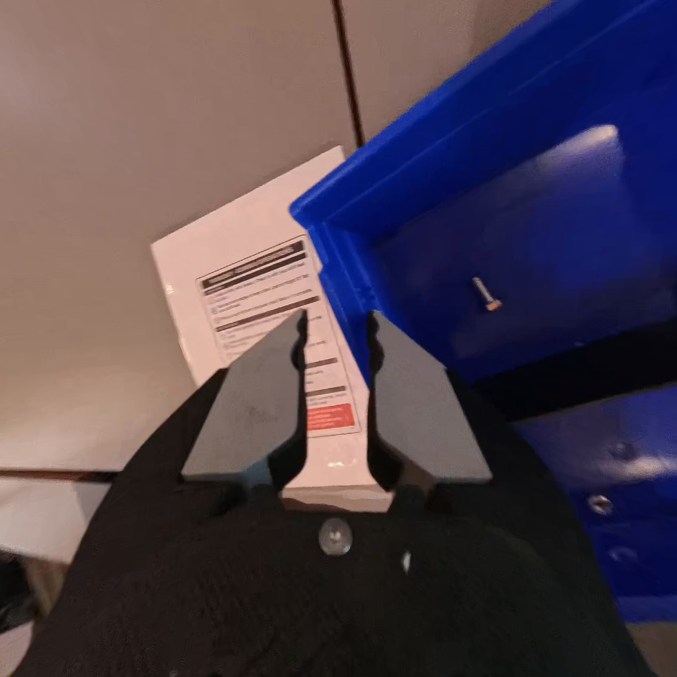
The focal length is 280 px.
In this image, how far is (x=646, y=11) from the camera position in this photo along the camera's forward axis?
10.1 cm

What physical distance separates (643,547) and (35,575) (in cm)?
395.6

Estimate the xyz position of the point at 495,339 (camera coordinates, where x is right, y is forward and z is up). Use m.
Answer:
(0.113, 0.203, 0.000)

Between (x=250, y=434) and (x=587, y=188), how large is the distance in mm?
229

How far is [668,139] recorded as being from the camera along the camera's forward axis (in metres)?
0.155

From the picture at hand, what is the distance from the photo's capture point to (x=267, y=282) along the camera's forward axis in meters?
0.257

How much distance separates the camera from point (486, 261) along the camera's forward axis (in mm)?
196

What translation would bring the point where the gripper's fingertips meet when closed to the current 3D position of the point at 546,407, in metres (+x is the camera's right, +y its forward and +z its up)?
(0.110, -0.002, -0.051)

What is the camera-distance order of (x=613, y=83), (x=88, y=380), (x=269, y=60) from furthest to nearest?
(x=88, y=380)
(x=269, y=60)
(x=613, y=83)

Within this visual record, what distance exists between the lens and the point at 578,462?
0.661ft

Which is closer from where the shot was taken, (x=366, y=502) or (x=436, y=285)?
(x=436, y=285)

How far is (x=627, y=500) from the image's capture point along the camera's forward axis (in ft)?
0.636

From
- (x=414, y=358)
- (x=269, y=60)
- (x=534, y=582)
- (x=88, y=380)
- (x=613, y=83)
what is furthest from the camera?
(x=88, y=380)

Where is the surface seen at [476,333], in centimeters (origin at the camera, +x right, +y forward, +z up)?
(10.0, 20.7, 0.4)

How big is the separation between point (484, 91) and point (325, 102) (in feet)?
0.488

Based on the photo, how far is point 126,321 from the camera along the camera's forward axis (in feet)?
1.083

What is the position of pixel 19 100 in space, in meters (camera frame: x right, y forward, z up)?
(-0.361, 0.321, 0.269)

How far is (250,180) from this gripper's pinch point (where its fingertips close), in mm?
171

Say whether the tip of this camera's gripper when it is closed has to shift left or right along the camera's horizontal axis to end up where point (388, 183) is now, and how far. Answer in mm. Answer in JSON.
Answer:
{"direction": "right", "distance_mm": 26}

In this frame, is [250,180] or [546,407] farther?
[250,180]

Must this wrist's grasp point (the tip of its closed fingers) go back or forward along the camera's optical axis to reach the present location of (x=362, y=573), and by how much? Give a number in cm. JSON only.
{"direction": "back", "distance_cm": 10.7}

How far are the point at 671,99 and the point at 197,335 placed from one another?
377 millimetres

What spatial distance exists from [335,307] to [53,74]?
16.74 inches

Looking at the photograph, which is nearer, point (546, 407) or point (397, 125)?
point (397, 125)

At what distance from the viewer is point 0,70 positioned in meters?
0.322

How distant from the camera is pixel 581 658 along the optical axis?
0.125ft

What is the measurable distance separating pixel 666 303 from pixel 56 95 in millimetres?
562
